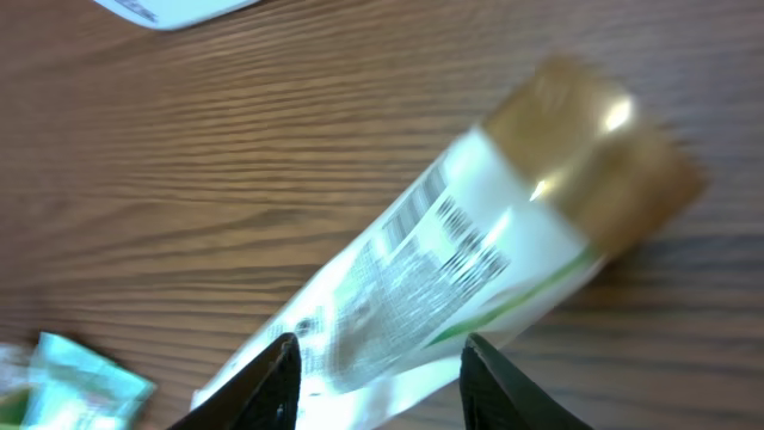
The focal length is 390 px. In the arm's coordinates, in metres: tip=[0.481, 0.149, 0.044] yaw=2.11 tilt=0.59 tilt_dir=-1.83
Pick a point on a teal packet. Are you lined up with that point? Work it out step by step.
Teal packet: at (88, 394)
Spot straight below the gripper: (395, 340)
Offset right in the picture ≈ -0.195 m
Offset up in the picture ≈ -0.069 m
Picture right, in the arm's axes = (cos(yaw), sin(yaw)) = (cos(2.11), sin(2.11)) = (-0.513, 0.858)
Picture up, in the arm's axes = (-sin(yaw), cos(yaw)) = (-0.858, -0.513)
Move = offset right × picture right + offset up × picture up = -0.195 × (-0.513, 0.858) + (-0.069) × (-0.858, -0.513) = (0.159, -0.132) m
Goal = tip + move = (0.481, 0.149) + (0.159, -0.132) = (0.640, 0.017) m
Length of the move = √(0.159² + (-0.132)²) = 0.207 m
Lined up (within 0.02 m)? 0.207 ≥ 0.02, so no
